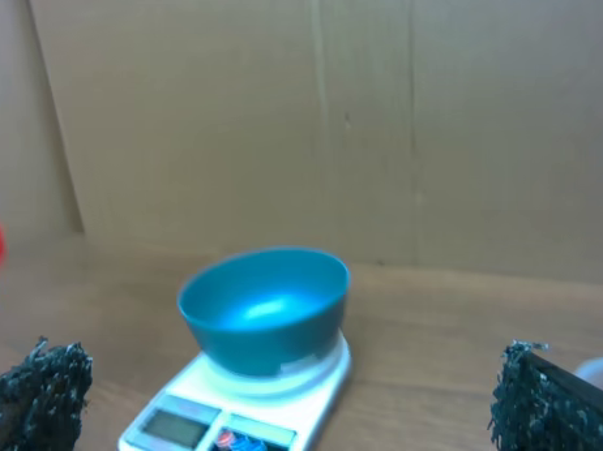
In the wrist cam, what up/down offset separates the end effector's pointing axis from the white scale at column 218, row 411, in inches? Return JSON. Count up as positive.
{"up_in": -9.4}
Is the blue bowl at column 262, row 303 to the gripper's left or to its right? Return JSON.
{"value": "left"}
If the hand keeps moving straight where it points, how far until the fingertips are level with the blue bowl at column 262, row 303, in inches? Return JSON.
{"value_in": 13.0}
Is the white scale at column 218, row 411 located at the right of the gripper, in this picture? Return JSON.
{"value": false}
